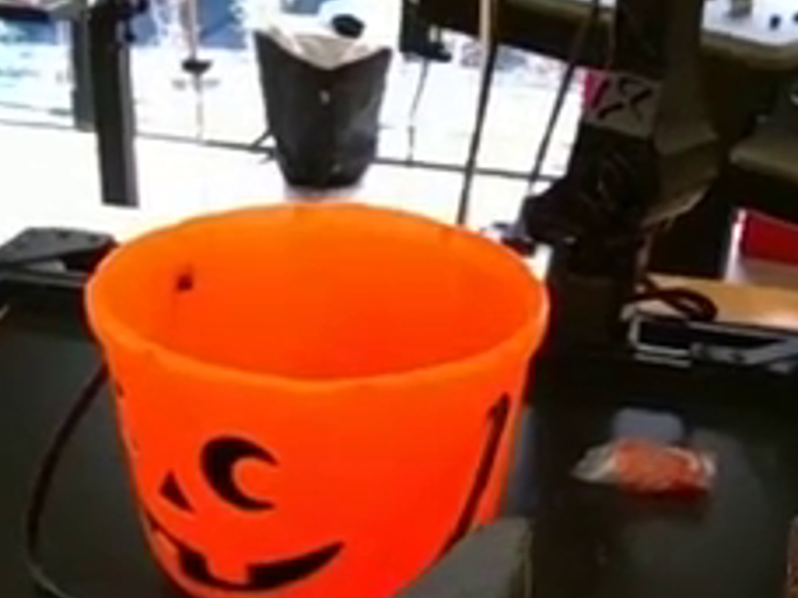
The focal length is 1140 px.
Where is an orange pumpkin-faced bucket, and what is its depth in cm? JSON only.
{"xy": [316, 330], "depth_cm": 53.5}
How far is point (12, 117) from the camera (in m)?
3.524
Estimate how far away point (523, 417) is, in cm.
63.6
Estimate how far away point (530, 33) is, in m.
1.047
